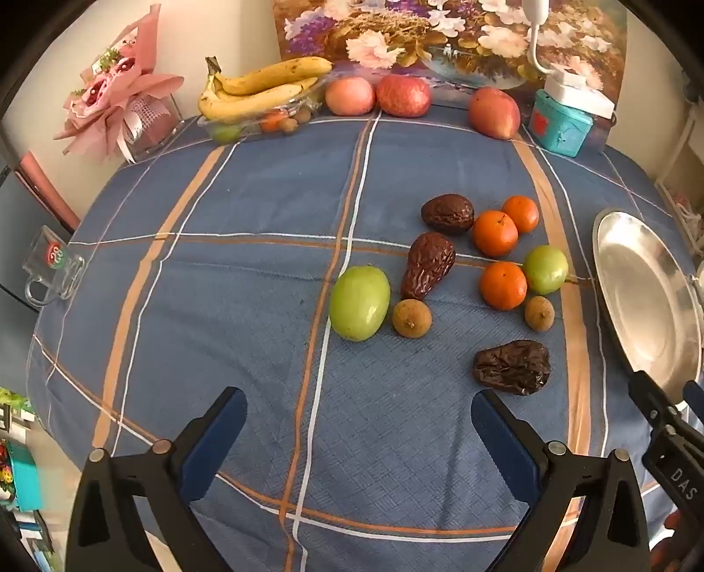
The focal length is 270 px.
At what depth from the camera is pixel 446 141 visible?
268mm

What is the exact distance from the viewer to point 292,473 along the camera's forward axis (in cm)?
14.8

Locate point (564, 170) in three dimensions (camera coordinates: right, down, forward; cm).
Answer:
(27.5, -18.4, 24.2)

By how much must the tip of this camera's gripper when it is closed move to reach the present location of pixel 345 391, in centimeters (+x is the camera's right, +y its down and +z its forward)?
(-0.7, 1.9, 3.9)

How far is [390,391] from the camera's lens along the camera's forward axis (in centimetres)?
16.7

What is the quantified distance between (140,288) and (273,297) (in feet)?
0.557

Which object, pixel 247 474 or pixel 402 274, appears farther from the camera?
pixel 402 274

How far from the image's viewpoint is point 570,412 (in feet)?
0.470

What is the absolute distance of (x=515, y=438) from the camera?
0.212 feet

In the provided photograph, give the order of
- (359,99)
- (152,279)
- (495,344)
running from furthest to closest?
(359,99) > (152,279) > (495,344)

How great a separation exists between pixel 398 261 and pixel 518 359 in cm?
11.5

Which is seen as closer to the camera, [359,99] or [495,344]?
[495,344]

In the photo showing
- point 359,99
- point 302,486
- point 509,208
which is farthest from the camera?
point 359,99

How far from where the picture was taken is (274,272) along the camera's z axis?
0.692 feet

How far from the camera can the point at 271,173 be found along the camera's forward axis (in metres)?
0.267

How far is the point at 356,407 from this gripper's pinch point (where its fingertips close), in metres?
0.044

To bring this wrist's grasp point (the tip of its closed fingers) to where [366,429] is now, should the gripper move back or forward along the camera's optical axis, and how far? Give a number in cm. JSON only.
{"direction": "forward", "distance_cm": 2.7}

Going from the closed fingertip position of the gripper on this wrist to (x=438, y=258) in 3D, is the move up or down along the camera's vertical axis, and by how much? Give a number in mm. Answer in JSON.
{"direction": "up", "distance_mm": 69}

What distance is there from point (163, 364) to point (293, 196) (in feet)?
0.653

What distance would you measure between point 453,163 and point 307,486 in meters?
0.319

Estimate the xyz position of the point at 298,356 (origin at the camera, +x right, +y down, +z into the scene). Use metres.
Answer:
(-0.039, 0.033, 0.181)

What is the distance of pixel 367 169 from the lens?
25.3 cm

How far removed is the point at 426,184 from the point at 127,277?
0.349 metres

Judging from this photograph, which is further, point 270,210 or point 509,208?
point 270,210

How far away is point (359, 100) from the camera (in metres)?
0.286

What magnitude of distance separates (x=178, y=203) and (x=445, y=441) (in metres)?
0.379

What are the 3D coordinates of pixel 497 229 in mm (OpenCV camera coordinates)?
(108, -61, 180)
